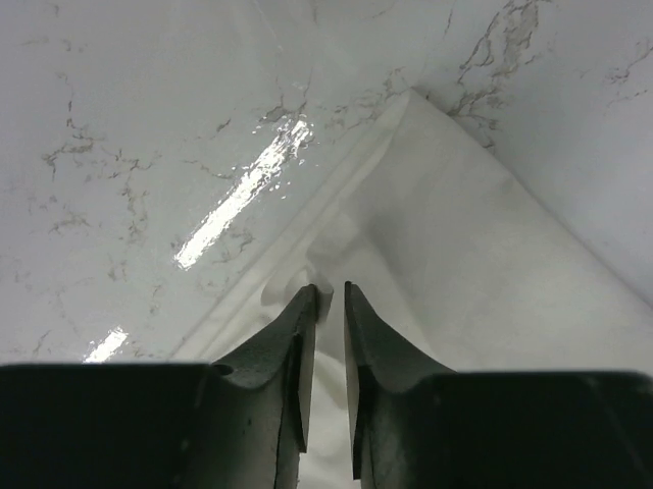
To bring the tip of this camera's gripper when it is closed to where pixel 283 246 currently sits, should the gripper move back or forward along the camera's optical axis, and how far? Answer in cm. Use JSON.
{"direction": "forward", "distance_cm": 2.1}

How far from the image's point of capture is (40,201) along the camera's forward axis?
0.172 metres

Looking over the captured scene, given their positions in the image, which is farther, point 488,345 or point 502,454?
point 488,345

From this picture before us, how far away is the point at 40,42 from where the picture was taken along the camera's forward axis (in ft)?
0.513

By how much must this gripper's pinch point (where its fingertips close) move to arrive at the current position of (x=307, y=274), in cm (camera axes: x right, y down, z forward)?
(-0.9, -0.6, 2.1)

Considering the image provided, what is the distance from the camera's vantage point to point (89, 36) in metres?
0.155

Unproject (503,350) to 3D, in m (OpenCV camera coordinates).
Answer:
(0.076, 0.047, 0.176)

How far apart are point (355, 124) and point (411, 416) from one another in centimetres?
13.3

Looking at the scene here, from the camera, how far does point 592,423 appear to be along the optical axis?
0.102ft

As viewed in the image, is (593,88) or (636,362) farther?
(636,362)

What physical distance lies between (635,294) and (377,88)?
0.138 m

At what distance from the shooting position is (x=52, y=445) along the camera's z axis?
3.0 cm

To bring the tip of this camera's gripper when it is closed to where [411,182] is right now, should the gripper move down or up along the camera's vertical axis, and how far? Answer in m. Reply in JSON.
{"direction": "up", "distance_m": 0.044}

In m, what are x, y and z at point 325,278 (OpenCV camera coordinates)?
(-0.003, 0.014, 0.171)

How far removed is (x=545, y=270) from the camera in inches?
6.55

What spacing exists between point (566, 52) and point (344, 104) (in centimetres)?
8.4

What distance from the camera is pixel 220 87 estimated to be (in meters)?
0.157

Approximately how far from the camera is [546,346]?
0.175 m

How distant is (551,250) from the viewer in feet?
0.539

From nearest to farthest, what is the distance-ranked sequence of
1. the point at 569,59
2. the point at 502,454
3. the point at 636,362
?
the point at 502,454 < the point at 569,59 < the point at 636,362

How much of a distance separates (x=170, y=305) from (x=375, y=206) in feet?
0.335

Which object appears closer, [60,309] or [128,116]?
[128,116]

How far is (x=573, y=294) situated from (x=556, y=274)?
12 mm

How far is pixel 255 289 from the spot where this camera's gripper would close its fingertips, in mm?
42

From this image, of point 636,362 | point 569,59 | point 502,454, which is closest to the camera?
point 502,454

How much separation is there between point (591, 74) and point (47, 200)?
0.226 metres

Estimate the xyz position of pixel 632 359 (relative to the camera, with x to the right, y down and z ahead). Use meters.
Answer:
(0.132, 0.050, 0.173)
